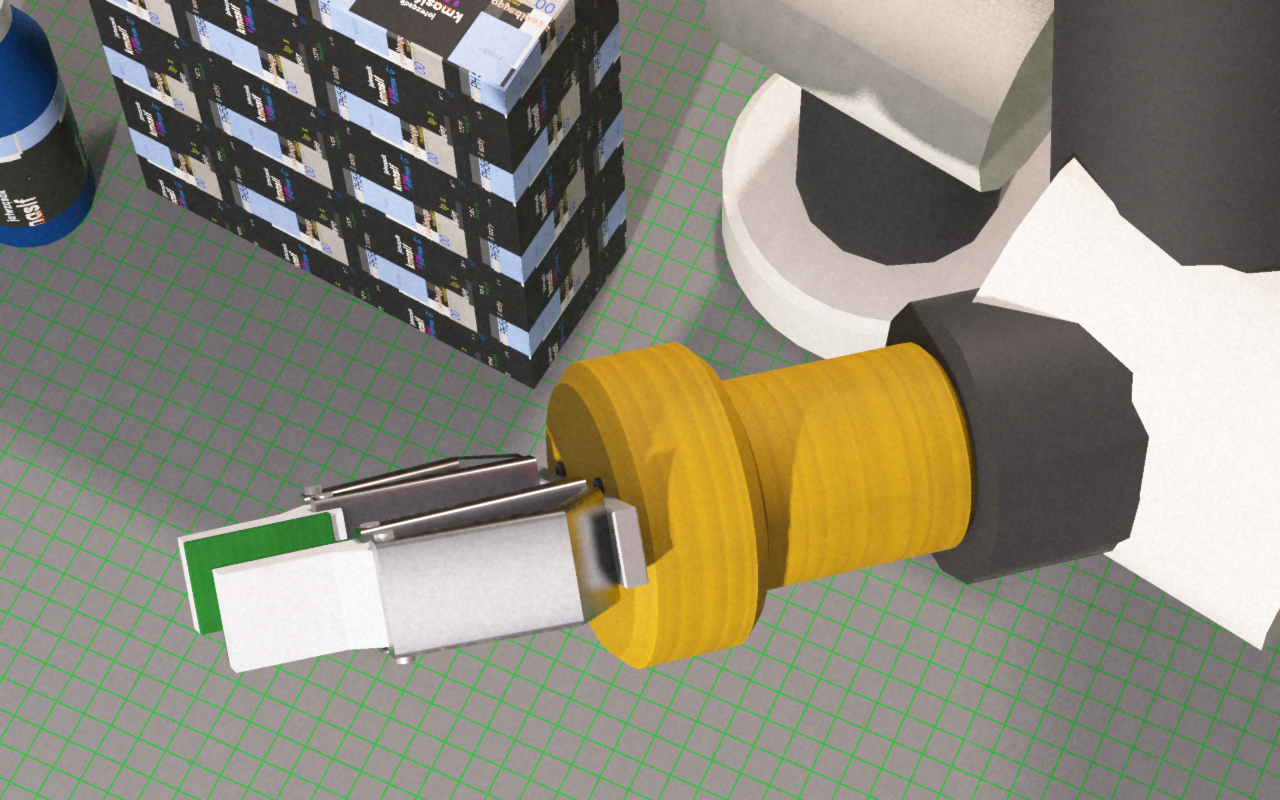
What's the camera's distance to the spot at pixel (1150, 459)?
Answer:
76.3 cm
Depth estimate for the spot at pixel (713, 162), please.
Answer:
113.4 cm
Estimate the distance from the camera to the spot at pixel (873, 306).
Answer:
106.7 cm
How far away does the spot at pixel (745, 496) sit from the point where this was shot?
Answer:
73.1 cm
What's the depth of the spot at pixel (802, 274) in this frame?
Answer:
107.3 cm
